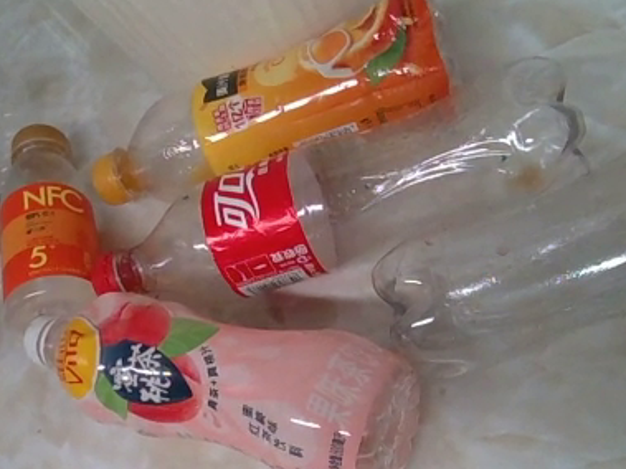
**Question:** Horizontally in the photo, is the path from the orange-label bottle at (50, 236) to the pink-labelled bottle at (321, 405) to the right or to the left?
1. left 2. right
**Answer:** 2

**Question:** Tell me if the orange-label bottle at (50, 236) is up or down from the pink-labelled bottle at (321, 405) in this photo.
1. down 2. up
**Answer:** 2

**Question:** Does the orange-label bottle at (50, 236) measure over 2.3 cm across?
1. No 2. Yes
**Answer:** 2

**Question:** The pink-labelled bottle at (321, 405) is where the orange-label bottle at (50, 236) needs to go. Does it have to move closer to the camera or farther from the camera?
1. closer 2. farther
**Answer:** 1

